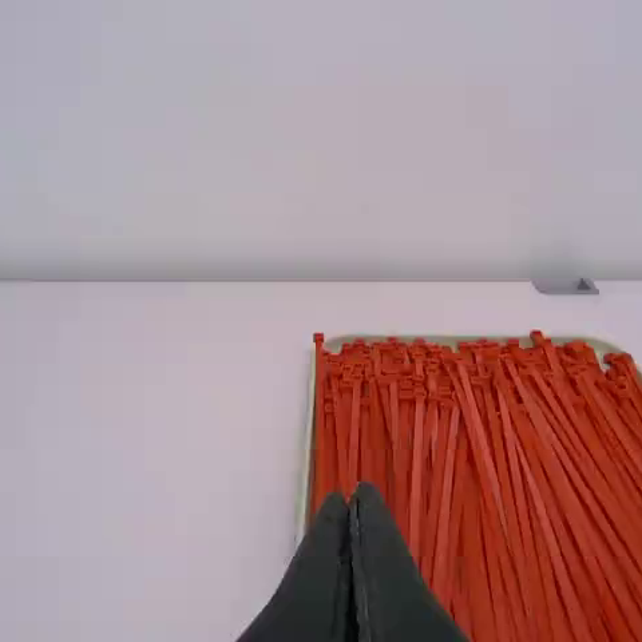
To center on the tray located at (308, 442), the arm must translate left.
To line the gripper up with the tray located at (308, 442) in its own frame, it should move 0.027 m to the left and 0.151 m down.
